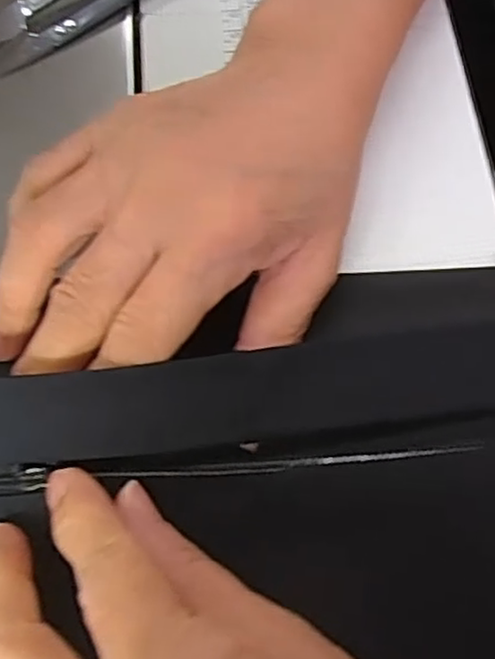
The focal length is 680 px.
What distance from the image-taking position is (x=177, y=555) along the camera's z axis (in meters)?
0.177

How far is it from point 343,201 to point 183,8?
0.116 meters

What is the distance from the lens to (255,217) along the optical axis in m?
0.173

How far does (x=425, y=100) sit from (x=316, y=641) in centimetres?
19.7

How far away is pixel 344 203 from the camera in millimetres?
199

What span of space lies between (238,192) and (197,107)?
40 mm

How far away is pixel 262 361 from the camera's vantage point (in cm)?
18.8

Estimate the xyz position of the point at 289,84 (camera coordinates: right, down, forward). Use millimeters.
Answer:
(12, -73, 195)

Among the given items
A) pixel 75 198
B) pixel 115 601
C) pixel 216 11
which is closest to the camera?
pixel 115 601

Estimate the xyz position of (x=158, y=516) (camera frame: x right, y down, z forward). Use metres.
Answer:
(-0.023, 0.048, 0.188)

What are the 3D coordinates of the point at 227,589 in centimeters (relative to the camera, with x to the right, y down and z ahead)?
(-0.4, 6.0, 17.2)

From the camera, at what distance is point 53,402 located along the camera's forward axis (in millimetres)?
187

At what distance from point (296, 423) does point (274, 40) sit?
0.118 m

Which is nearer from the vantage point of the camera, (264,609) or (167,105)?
(264,609)

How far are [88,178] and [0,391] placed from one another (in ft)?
0.198

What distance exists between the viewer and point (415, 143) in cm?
27.0

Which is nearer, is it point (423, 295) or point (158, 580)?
point (158, 580)

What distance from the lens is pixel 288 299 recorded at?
0.646ft

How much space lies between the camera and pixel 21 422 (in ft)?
0.629

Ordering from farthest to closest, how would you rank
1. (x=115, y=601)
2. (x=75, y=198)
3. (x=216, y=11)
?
(x=216, y=11) → (x=75, y=198) → (x=115, y=601)

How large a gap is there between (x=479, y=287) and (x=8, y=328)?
143 mm

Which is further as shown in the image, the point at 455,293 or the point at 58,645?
the point at 455,293

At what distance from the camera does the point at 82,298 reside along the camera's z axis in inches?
7.30
